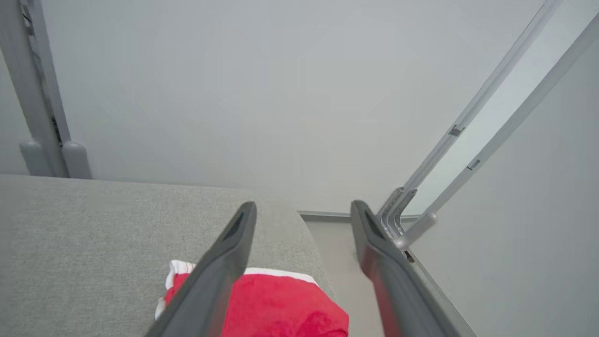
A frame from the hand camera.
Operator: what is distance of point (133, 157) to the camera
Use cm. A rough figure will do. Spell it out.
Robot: fifty-five centimetres
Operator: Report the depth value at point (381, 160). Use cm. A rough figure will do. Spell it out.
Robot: seventy-nine centimetres
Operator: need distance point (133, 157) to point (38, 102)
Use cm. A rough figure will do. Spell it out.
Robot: nineteen centimetres
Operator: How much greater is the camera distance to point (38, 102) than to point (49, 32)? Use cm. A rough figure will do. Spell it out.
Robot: six centimetres
